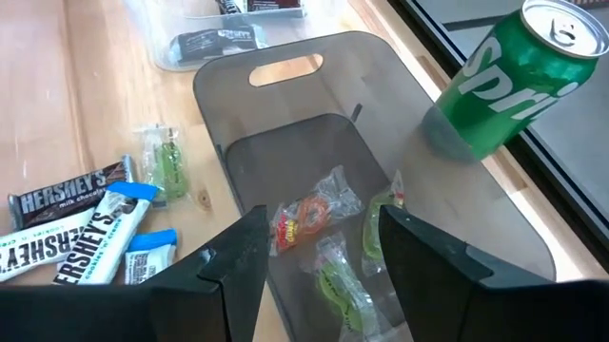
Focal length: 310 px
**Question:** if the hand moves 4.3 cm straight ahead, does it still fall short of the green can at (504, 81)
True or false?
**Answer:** true

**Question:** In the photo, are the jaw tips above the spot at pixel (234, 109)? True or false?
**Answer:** false

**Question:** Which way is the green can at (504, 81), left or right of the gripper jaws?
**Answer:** right

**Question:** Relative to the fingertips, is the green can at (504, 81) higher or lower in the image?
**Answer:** higher

